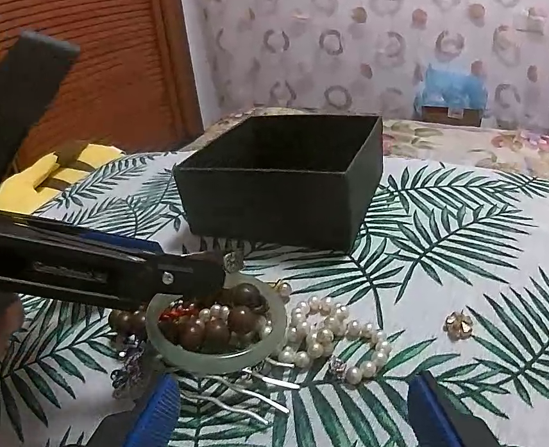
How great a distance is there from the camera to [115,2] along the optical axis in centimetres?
108.0

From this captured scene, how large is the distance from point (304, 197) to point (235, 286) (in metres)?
0.075

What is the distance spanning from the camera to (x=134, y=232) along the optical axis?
13.02 inches

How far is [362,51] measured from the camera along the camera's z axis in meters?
1.978

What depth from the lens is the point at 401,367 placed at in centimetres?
17.3

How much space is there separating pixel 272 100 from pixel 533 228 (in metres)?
2.205

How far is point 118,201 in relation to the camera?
0.400 meters

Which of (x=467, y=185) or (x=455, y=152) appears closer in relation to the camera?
(x=467, y=185)

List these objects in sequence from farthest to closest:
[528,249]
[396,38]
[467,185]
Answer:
1. [396,38]
2. [467,185]
3. [528,249]

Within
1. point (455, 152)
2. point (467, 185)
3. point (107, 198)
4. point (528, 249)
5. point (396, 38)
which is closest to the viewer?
point (528, 249)

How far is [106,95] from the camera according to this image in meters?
1.125

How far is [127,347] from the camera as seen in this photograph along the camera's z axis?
0.647ft

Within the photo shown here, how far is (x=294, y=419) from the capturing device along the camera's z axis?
0.158m

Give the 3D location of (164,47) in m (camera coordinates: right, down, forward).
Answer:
(-0.410, -0.664, 1.339)

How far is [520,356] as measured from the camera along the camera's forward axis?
162 millimetres

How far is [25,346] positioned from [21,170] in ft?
2.727

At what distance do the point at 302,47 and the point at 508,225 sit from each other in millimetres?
2085

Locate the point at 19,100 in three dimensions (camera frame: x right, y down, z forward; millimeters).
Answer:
(-98, -51, 125)

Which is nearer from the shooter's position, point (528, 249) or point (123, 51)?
point (528, 249)

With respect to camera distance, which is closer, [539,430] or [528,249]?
[539,430]

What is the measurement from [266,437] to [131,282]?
86 mm

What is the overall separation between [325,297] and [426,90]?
1.983 metres

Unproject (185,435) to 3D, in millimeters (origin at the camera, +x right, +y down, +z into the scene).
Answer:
(-42, 94, 157)
